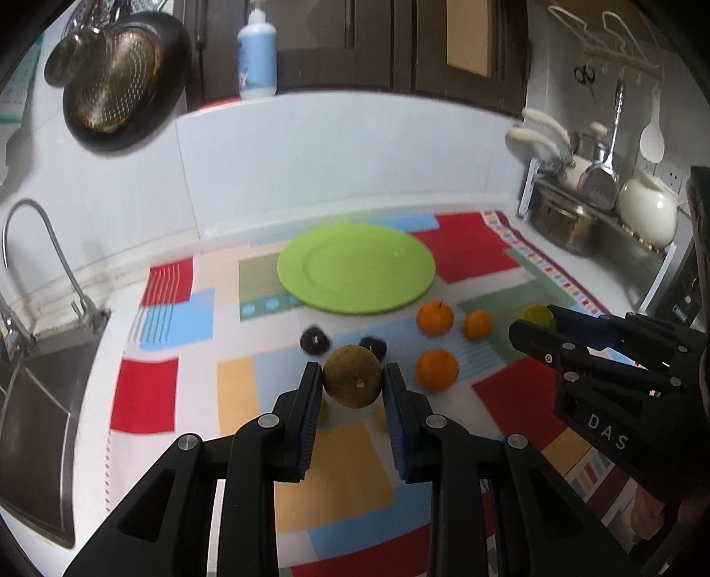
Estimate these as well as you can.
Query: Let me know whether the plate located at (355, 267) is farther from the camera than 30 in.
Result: No
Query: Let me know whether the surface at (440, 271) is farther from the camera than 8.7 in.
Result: Yes
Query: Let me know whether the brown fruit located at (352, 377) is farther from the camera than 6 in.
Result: No
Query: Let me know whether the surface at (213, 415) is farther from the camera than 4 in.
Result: Yes
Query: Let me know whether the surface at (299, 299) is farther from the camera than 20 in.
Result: No
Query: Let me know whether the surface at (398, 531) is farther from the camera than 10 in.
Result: No
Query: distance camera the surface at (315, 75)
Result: About 13.3 in
